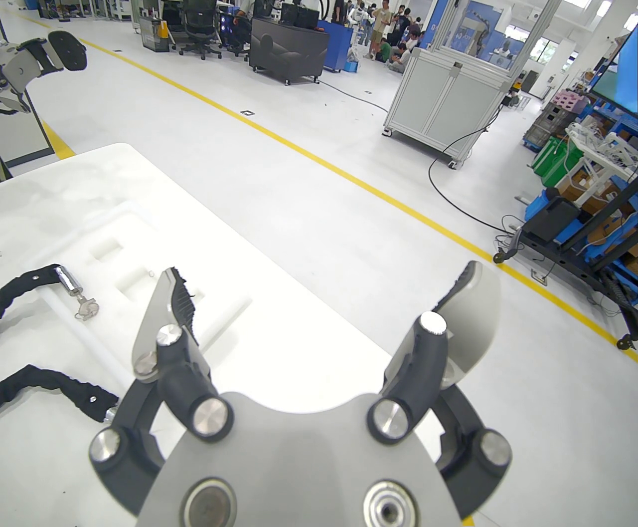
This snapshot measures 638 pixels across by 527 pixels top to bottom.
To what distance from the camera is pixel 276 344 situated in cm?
37.5

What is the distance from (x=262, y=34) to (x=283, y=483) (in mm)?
4349

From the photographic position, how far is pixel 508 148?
369.3 cm

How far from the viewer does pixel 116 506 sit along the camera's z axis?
233 millimetres

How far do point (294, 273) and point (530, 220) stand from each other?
175.9cm

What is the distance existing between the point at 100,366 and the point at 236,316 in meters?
0.189

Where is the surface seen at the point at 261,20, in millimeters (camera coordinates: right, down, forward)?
(-599, -3153, 2967)

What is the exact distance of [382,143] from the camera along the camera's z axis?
2.543 metres

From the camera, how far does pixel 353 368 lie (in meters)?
0.369

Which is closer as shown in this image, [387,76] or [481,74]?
[481,74]

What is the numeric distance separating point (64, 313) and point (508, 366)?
1610mm

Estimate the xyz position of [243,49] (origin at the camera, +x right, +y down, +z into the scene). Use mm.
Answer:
(-1146, -3734, 4079)

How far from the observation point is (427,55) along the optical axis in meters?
2.104

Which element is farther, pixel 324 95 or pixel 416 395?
pixel 324 95

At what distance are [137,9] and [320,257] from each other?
5.517m

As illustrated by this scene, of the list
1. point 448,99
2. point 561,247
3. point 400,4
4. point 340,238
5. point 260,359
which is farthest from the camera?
point 400,4

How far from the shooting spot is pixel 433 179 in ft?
7.336

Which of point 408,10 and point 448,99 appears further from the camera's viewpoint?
point 408,10

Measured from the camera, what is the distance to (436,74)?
85.04 inches

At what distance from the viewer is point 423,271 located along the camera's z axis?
4.582ft

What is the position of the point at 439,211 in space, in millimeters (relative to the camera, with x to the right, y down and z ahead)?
(1072, -363, 1878)

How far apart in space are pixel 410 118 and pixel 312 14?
218.5 centimetres

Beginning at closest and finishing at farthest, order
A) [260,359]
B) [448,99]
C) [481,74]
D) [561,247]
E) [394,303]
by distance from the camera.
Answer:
[260,359] → [394,303] → [561,247] → [481,74] → [448,99]
